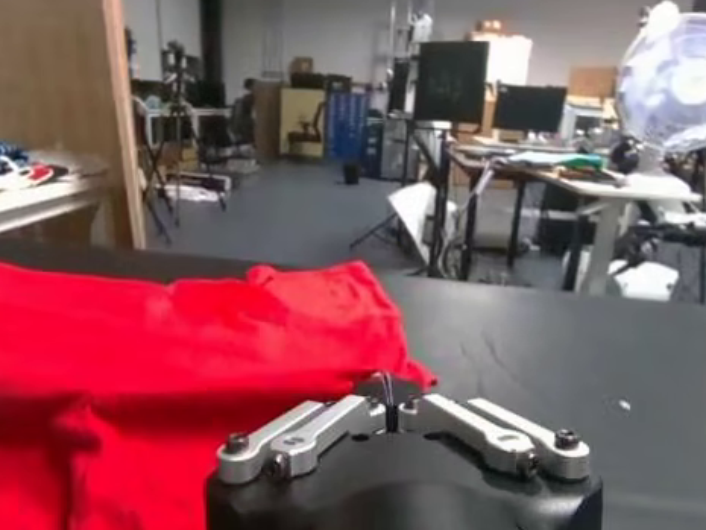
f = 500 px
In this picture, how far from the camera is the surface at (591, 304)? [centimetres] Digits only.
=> 54.9
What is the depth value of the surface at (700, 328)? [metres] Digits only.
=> 0.500
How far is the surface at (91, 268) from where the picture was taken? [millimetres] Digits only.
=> 580
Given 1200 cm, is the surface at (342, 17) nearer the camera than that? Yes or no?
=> Yes.
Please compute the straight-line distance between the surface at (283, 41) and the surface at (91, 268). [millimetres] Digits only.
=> 6870
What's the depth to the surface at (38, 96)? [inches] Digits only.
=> 54.5
